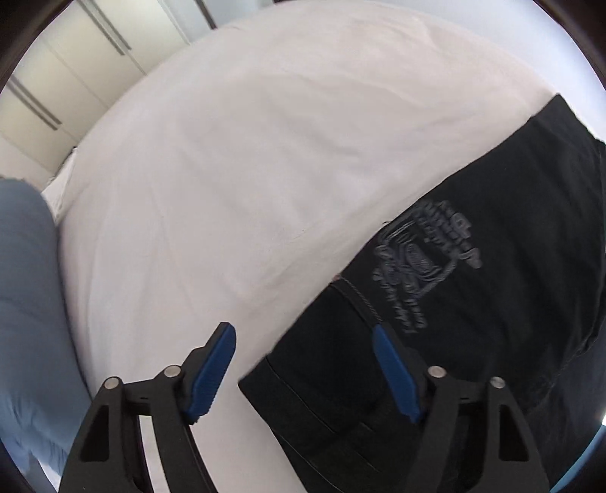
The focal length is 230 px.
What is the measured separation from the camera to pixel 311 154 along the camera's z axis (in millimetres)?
217

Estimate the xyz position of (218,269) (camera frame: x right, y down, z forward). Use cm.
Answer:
(-7.4, 0.9, 20.2)

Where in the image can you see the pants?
(473,322)

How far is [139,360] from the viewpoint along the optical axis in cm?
19.3

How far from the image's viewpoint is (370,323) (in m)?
0.15

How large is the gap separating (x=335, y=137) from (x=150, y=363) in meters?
0.30

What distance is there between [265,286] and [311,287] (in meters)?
0.04

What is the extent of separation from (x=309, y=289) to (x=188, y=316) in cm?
11.6

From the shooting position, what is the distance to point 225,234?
8.31 inches

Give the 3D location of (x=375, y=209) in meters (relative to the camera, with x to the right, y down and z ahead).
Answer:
(0.062, -0.041, 0.185)

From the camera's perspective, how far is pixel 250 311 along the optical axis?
7.22 inches

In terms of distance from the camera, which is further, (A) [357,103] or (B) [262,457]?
(A) [357,103]

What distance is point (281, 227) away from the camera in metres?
0.20

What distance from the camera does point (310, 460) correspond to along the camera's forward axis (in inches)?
4.77

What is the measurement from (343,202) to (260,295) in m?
0.10

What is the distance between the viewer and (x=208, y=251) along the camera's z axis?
0.689 ft
